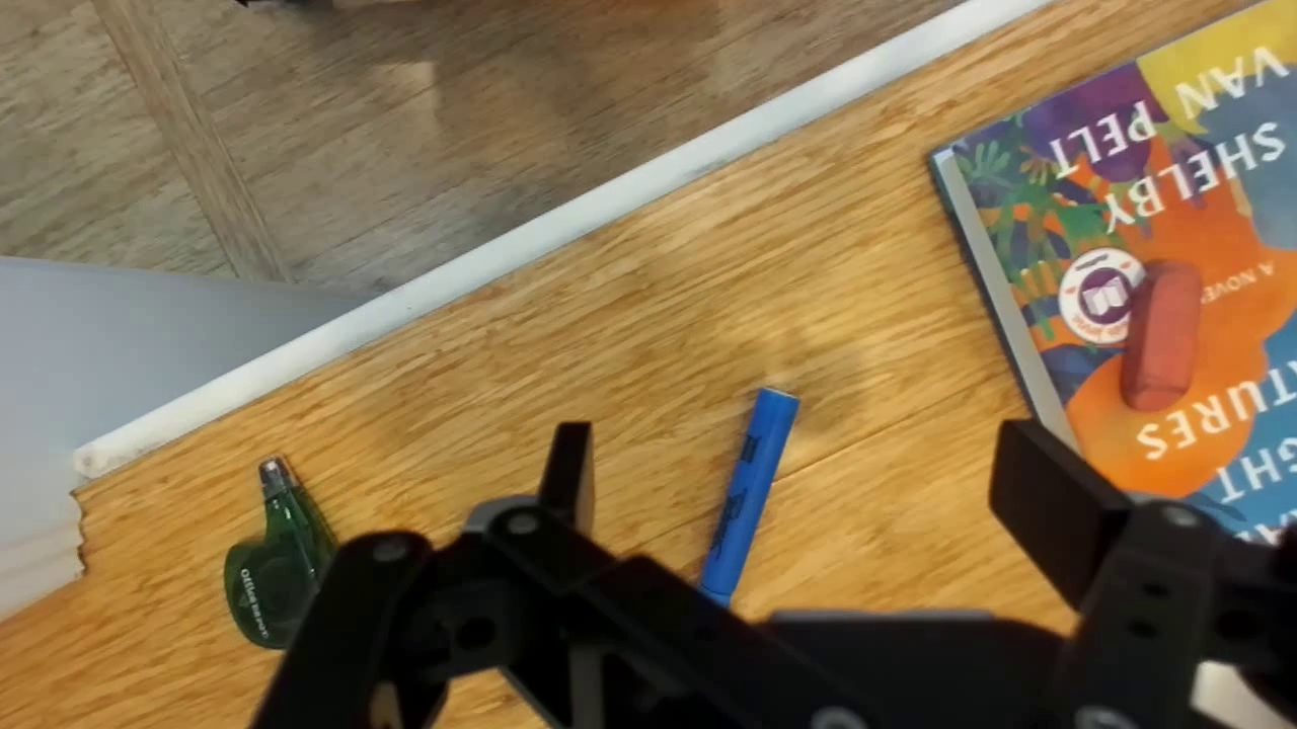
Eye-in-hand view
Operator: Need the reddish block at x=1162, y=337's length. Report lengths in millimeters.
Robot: 58 mm.
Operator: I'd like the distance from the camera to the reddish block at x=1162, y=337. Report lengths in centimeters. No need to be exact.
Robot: 29 cm.
